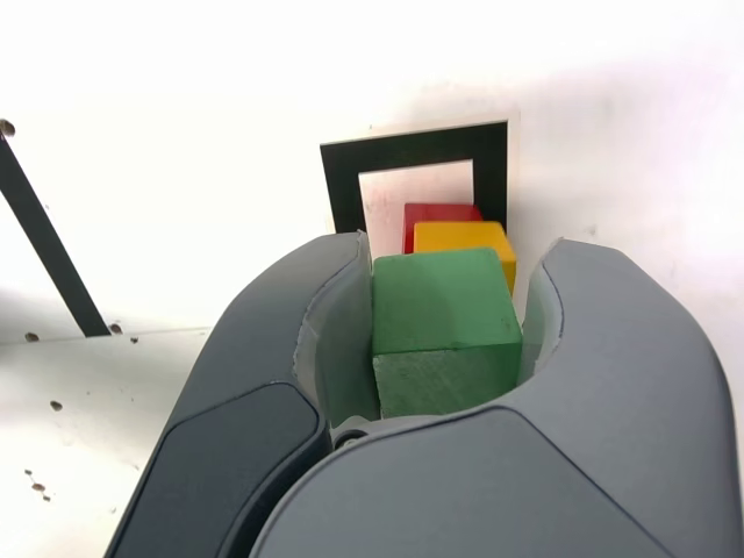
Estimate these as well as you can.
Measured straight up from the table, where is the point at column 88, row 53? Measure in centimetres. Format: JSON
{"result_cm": 0.0}
